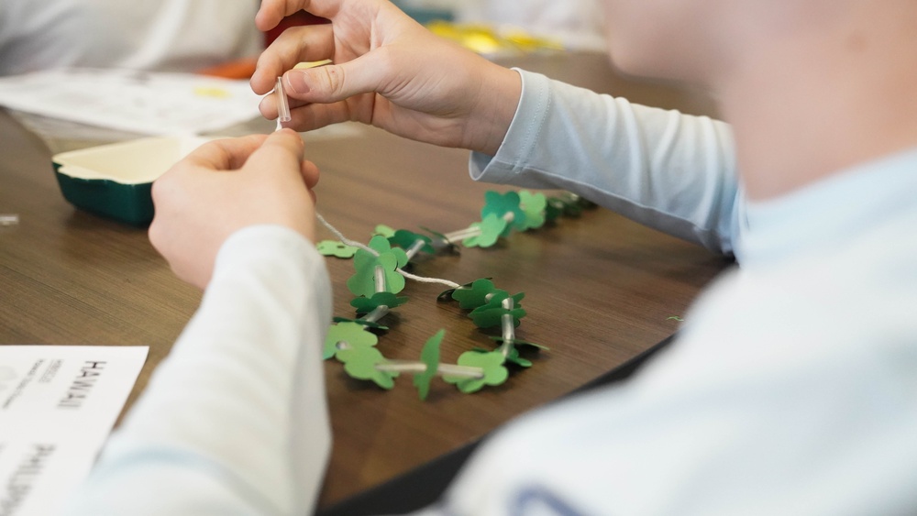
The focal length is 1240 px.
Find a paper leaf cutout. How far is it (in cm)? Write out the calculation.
Pixel: (430, 363)
Edge pixels: (420, 398), (439, 330)
Apparent size = √((439 - 420)² + (398 - 330)²) = 71 px
Physical size ≈ 4.6 cm
Distance = focal length × physical size / apparent size = 1240 × 4.6 / 71 = 80.3 cm
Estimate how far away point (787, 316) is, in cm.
66.6
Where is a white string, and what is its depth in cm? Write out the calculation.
Pixel: (376, 254)
Edge pixels: (315, 217), (458, 287)
Apparent size = √((458 - 315)² + (287 - 217)²) = 159 px
Physical size ≈ 12.1 cm
Distance = focal length × physical size / apparent size = 1240 × 12.1 / 159 = 94.4 cm
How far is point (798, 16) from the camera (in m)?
0.75
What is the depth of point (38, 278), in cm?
94.4
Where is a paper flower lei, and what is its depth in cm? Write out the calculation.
Pixel: (469, 295)
Edge pixels: (325, 358), (592, 204)
Apparent size = √((592 - 325)² + (358 - 204)²) = 308 px
Physical size ≈ 22.4 cm
Distance = focal length × physical size / apparent size = 1240 × 22.4 / 308 = 90.2 cm
